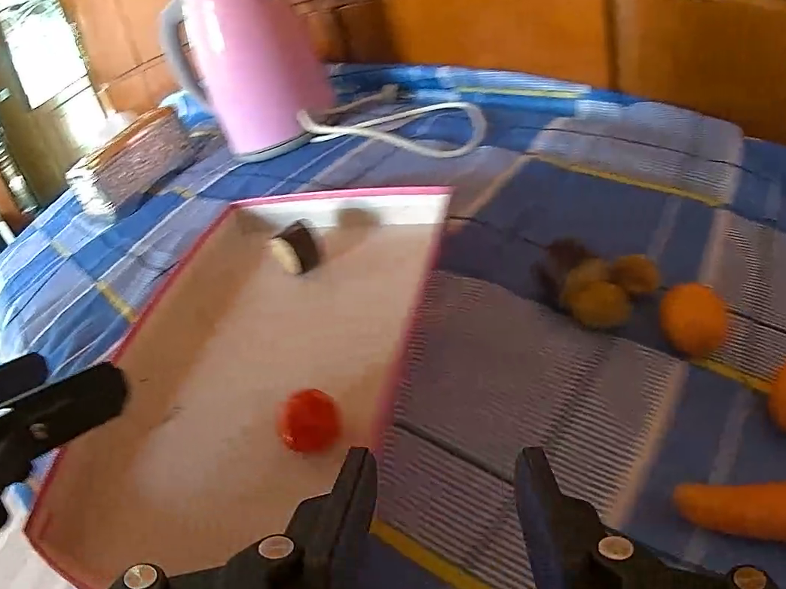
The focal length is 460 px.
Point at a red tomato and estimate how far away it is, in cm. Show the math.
Pixel: (310, 423)
Edge pixels: (305, 389), (310, 451)
Size in pixels = sqrt((310 - 305)^2 + (451 - 389)^2) = 62 px
Actual size: about 2.8 cm
Depth = focal length * actual size / size in pixels = 460 * 2.8 / 62 = 20.8 cm
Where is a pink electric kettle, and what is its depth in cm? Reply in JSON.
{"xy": [259, 70], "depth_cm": 41.8}
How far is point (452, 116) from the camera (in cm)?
45.9
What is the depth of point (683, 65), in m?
0.364
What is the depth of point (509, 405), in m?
0.219
